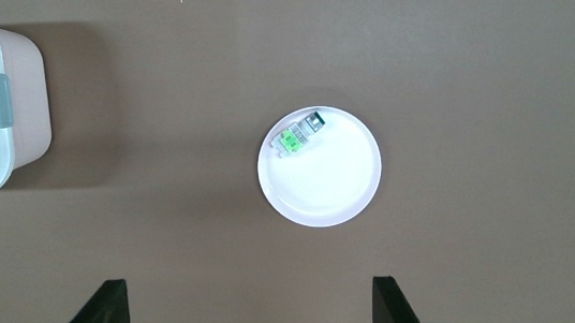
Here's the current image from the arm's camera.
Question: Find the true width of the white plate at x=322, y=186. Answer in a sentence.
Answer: The real-world width of the white plate at x=322, y=186 is close to 18.4 centimetres.

